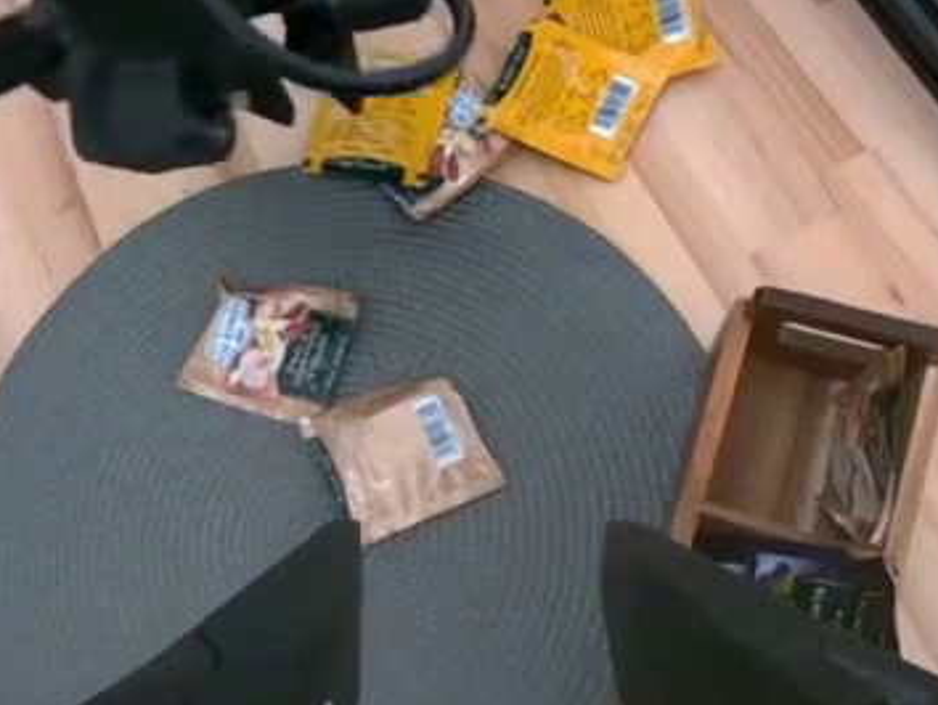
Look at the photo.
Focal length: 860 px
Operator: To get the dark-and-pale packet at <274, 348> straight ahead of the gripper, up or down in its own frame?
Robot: Move down.
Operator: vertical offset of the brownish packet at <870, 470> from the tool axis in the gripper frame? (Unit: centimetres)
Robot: It's 7.1 cm down.
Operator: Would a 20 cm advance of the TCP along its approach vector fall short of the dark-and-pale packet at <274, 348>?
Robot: Yes.
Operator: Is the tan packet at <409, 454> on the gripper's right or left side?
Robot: Easy: left.
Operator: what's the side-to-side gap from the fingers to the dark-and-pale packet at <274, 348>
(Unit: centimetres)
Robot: Roughly 7.4 cm left.
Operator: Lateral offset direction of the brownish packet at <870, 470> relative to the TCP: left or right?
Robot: Right, judging by the image.
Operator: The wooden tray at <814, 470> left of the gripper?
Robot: No.
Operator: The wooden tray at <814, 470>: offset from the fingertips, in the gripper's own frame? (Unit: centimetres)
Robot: It's 15.3 cm right, 8.8 cm down and 22.0 cm forward.
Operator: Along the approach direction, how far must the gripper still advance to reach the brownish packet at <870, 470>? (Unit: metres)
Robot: 0.182 m ahead.
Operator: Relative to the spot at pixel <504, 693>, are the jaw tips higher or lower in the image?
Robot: The jaw tips are higher in the image.
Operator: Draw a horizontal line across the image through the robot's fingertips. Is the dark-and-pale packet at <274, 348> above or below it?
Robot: The dark-and-pale packet at <274, 348> appears above the robot's fingertips in the image.
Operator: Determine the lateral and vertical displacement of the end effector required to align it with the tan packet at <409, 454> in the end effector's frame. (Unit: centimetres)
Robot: To line the gripper up with the tan packet at <409, 454> in its own frame, it should move 1.1 cm left and 9.4 cm down.
